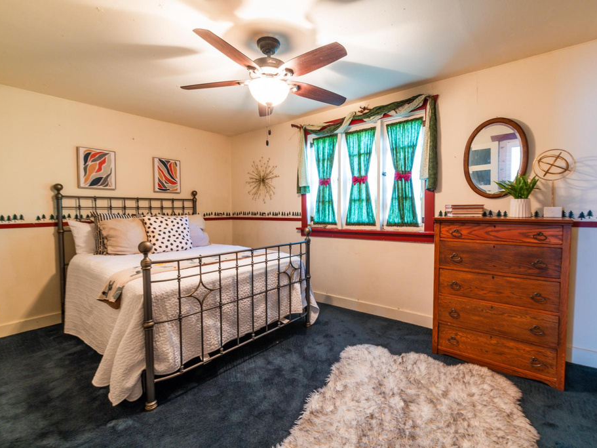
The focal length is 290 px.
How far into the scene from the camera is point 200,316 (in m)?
2.00

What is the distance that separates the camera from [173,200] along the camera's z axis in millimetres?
3873

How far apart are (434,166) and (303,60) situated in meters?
1.56

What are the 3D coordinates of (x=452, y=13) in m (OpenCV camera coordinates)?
(0.94, -1.28, 1.72)

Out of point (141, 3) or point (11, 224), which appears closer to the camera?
point (141, 3)

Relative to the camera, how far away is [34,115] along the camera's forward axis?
2857 mm

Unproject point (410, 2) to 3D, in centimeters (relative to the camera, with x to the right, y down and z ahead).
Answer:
(65, -128, 165)

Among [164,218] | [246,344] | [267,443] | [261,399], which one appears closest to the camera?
[267,443]

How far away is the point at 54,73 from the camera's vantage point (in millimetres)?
2482

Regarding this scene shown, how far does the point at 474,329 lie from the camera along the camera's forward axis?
2070 millimetres

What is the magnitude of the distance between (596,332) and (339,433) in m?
2.06

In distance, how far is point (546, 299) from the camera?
1.82 metres

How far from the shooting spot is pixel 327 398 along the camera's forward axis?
1761 mm

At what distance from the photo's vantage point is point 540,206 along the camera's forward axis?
85.7 inches

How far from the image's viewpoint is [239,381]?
197 centimetres

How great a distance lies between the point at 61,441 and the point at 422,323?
2.74 m

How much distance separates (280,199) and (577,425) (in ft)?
10.8

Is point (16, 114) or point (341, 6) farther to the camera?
point (16, 114)

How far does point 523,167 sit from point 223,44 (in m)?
2.34

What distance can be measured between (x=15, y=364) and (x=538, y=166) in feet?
14.0

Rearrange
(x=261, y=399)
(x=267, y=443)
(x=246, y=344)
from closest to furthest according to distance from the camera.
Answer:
(x=267, y=443) → (x=261, y=399) → (x=246, y=344)

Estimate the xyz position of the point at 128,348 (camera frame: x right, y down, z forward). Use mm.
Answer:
(-986, 723, 1696)

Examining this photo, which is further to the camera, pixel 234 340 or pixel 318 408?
pixel 234 340
